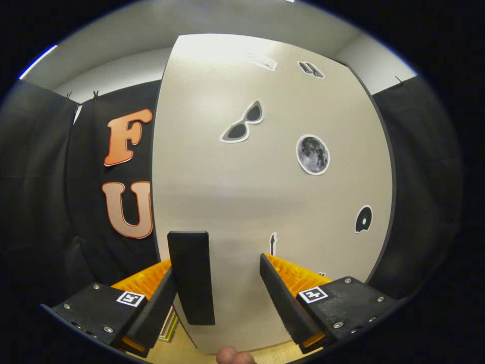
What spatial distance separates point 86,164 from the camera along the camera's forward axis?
21.17 inches

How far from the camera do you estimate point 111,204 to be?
0.55 meters

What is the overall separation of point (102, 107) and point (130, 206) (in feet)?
2.26

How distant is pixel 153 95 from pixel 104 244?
2.869ft

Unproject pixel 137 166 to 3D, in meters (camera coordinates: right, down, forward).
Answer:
(-0.430, -0.077, 0.586)

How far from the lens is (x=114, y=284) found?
496 millimetres

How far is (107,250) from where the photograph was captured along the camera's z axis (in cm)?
52.2

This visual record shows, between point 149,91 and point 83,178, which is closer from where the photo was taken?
point 83,178

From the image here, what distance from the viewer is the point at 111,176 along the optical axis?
0.56 meters

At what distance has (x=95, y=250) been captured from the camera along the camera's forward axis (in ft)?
1.64

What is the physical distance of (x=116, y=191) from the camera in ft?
1.84

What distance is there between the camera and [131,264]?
53.9 centimetres

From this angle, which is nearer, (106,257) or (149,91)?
(106,257)

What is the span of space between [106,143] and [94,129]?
16.1cm

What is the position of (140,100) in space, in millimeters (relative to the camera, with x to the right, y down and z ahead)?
(-486, -482, 619)

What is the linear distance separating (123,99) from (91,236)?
85.0 cm
